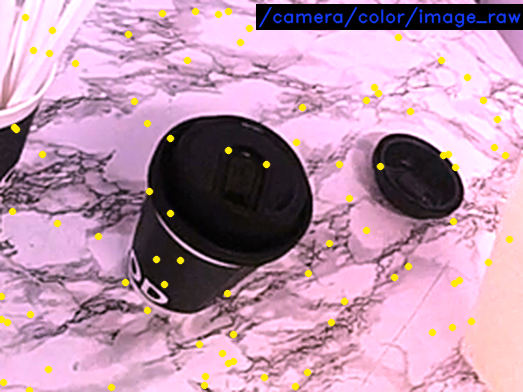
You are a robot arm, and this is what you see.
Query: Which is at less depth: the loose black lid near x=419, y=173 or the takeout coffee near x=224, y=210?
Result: the takeout coffee
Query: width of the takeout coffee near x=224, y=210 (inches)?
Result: roughly 3.2in
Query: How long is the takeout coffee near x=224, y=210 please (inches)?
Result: roughly 4.6in
